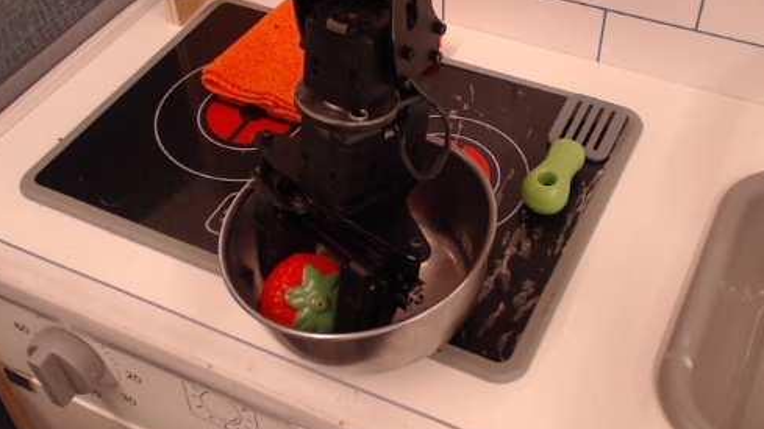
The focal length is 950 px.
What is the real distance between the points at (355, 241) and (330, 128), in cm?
6.1
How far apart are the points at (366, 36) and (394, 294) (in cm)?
10.5
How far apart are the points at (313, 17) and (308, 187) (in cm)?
7.5
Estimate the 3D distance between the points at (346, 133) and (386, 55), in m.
0.03
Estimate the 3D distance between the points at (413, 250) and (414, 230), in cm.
1.2
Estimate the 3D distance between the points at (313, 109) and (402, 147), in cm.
4.7
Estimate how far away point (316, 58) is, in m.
0.35
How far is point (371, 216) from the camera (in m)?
0.38
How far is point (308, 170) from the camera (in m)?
0.38
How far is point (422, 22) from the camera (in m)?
0.34
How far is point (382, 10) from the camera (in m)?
0.35
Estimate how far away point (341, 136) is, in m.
0.35
